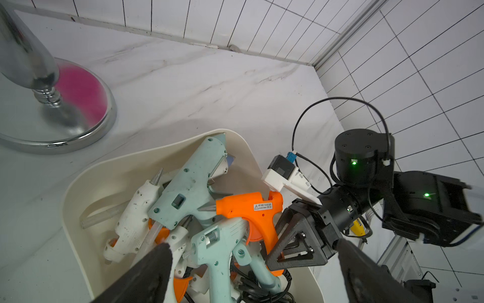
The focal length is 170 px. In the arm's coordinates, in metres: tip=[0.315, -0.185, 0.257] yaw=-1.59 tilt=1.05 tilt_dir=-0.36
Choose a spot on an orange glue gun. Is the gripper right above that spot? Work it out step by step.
Orange glue gun: pixel (251, 209)
Where the gripper would land: (187, 248)
Offset right in the picture ~ 0.066 m
Offset up in the picture ~ 0.043 m
Picture right, in the arm's axes = (cos(yaw), sin(yaw)) = (cos(-1.59), sin(-1.59)) = (-0.019, -1.000)
Picture up, in the arm's axes = (-sin(yaw), cos(yaw)) = (1.000, -0.019)
Move = offset right * picture right + offset up * picture up = 0.066 * (-0.019, -1.000) + 0.043 * (1.000, -0.019) = (0.042, -0.067) m
Target = tip + move = (0.315, -0.185) + (0.042, -0.067) = (0.357, -0.252) m
Length of the move = sqrt(0.042**2 + (-0.067)**2) = 0.079 m
Lined up (within 0.02 m)? 0.079 >= 0.02, so no
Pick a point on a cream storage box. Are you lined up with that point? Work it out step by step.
Cream storage box: pixel (78, 183)
Where the gripper would land: (187, 248)
Offset right in the picture ~ -0.129 m
Offset up in the picture ~ 0.063 m
Picture right, in the arm's axes = (cos(yaw), sin(yaw)) = (cos(-1.59), sin(-1.59)) = (-0.019, -1.000)
Picture up, in the arm's axes = (-sin(yaw), cos(yaw)) = (1.000, -0.019)
Move = offset right * picture right + offset up * picture up = -0.129 * (-0.019, -1.000) + 0.063 * (1.000, -0.019) = (0.065, 0.128) m
Target = tip + move = (0.315, -0.185) + (0.065, 0.128) = (0.380, -0.057) m
Length of the move = sqrt(0.065**2 + 0.128**2) = 0.144 m
Lined up (within 0.02 m)? 0.144 >= 0.02, so no
